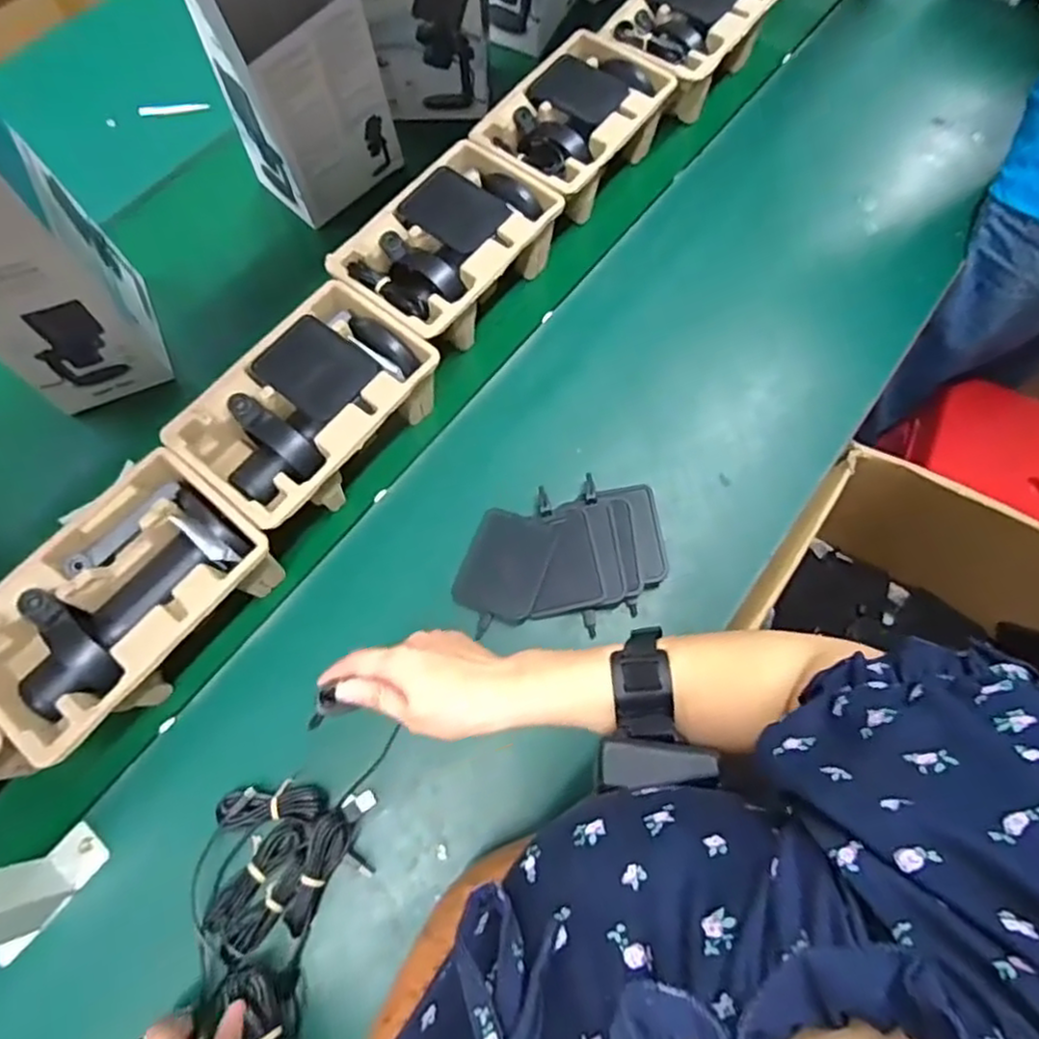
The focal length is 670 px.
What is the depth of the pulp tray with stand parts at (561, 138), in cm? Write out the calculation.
Edge pixels: (640, 53), (533, 176)
Physical size ≈ 20.1 cm
Size in pixels = √((640 − 533)² + (176 − 53)²) = 163 px
Depth = focal length × physical size / size in pixels = 670 × 20.1 / 163 = 82.6 cm
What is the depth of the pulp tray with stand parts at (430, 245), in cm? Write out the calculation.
Edge pixels: (519, 168), (388, 309)
Physical size ≈ 21.2 cm
Size in pixels = √((519 − 388)² + (309 − 168)²) = 192 px
Depth = focal length × physical size / size in pixels = 670 × 21.2 / 192 = 74.0 cm
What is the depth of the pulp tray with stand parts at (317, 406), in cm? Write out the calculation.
Edge pixels: (396, 318), (224, 499)
Physical size ≈ 24.6 cm
Size in pixels = √((396 − 224)² + (499 − 318)²) = 250 px
Depth = focal length × physical size / size in pixels = 670 × 24.6 / 250 = 65.9 cm
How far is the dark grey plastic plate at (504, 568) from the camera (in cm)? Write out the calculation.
Edge pixels: (531, 516), (487, 623)
Physical size ≈ 11.3 cm
Size in pixels = √((531 − 487)² + (623 − 516)²) = 116 px
Depth = focal length × physical size / size in pixels = 670 × 11.3 / 116 = 65.3 cm
